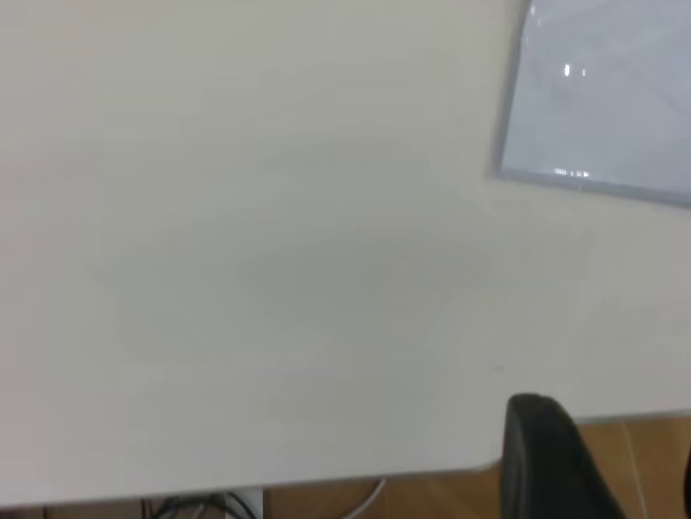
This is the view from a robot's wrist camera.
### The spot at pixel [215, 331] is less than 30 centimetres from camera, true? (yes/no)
no

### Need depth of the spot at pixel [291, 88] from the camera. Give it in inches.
21.5 inches

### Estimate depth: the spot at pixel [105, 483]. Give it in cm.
44.3 centimetres

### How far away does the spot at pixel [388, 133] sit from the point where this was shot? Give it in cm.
53.0 centimetres

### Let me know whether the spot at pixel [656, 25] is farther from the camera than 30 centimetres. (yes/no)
yes

